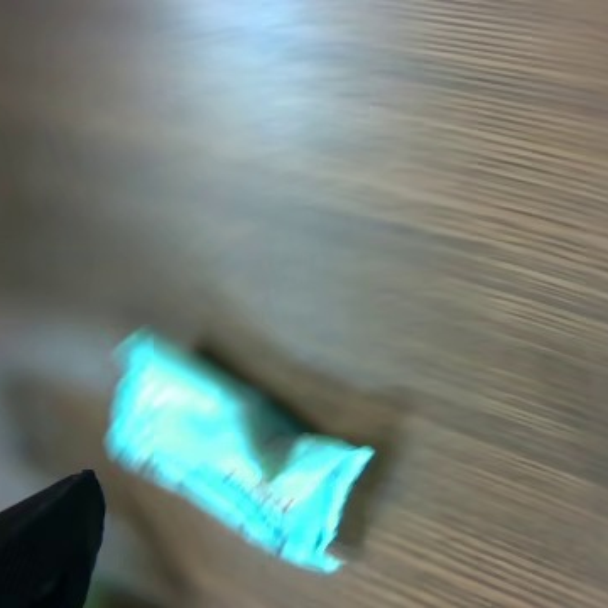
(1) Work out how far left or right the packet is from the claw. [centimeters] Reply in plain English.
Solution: 7.2 cm to the left, more or less.
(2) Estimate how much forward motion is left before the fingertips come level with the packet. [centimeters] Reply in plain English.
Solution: The packet is 12.2 cm ahead.
